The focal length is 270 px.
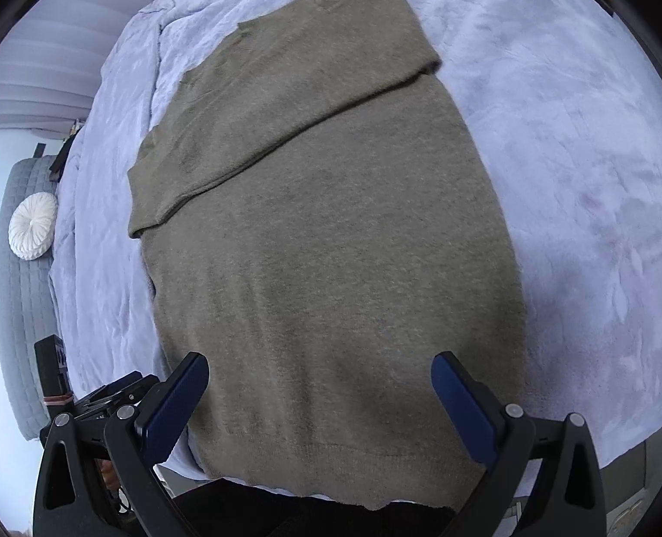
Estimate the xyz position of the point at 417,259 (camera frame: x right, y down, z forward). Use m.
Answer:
(0.053, -0.006, 0.157)

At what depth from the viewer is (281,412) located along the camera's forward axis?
194 millimetres

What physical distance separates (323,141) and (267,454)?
274mm

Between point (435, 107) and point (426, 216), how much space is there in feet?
0.267

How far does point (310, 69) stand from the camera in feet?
0.613

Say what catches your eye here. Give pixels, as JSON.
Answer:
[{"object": "padded seat", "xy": [11, 313]}]

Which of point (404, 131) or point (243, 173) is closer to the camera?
point (404, 131)

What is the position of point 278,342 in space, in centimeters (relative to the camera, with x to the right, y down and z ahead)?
(-4.0, 5.7, 19.6)

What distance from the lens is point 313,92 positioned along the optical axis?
0.617 ft

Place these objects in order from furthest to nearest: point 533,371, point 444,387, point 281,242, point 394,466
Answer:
point 281,242, point 394,466, point 533,371, point 444,387

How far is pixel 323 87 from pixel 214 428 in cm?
35.6

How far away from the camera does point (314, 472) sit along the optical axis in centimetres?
17.0

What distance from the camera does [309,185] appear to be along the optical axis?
0.193 m

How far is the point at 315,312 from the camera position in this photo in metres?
0.186

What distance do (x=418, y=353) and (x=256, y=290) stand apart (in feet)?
0.436

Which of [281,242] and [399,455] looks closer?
[399,455]

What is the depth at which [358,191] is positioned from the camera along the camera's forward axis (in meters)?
0.176

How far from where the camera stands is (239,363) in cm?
21.9
